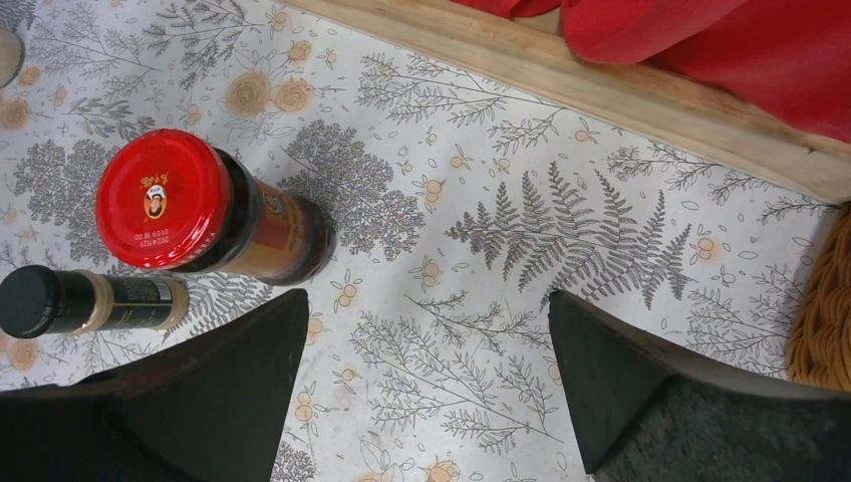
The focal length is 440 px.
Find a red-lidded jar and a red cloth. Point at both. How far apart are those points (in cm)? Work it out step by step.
Red-lidded jar: pixel (190, 216), depth: about 19.0 cm
Red cloth: pixel (761, 47), depth: about 17.8 cm
Difference in the image plane: about 25.2 cm
Depth difference = 19.0 - 17.8 = 1.2 cm
Straight-line distance = sqrt(difference in the image plane^2 + depth difference^2) = sqrt(25.2^2 + 1.2^2) = 25.2 cm
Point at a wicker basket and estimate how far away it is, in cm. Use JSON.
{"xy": [820, 341], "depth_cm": 22.9}
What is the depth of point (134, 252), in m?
0.19
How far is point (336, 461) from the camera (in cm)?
29.5
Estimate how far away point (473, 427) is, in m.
0.28
